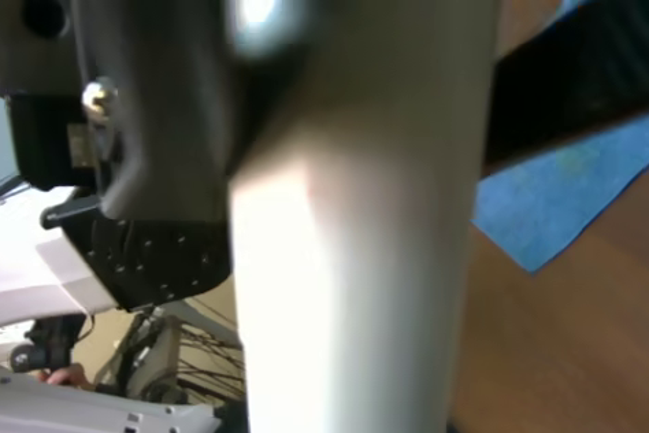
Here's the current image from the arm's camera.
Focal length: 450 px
Input: I need the distance from the fingertips to the blue cloth @ (542, 199).
Options: 0.424 m | 0.273 m
Output: 0.424 m
